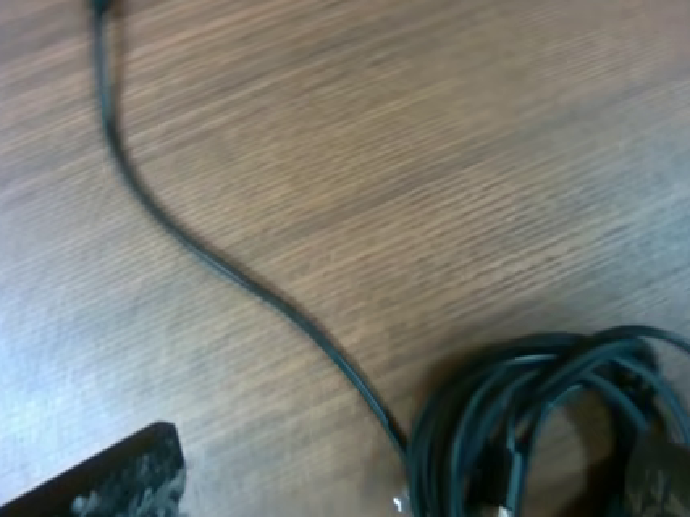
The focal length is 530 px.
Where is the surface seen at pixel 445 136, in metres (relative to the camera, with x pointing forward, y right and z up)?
(0.198, 0.038, 0.047)

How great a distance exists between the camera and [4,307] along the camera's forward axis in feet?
0.632

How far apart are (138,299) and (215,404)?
1.79 inches

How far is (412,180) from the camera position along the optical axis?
0.644 feet

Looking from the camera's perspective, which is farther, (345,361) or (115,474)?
(345,361)

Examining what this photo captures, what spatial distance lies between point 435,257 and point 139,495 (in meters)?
0.132

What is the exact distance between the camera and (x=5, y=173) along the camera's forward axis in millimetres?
198

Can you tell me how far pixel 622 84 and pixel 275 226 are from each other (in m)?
0.149

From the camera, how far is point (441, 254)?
0.193m

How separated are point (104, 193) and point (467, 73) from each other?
14.1 centimetres

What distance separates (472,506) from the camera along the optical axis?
156 millimetres

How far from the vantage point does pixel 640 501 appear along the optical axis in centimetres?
8.4

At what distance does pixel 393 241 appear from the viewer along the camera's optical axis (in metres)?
0.194

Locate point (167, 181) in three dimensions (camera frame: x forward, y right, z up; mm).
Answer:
(197, -63, 27)

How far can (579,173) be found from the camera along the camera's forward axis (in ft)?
0.643

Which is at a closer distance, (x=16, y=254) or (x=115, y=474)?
(x=115, y=474)

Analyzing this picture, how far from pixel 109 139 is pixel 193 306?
2.63 inches

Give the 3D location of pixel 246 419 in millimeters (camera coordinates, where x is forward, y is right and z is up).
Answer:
(187, -34, -56)

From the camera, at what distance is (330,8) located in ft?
0.669

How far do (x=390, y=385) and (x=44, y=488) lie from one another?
0.130m

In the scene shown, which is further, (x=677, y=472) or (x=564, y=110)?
(x=564, y=110)
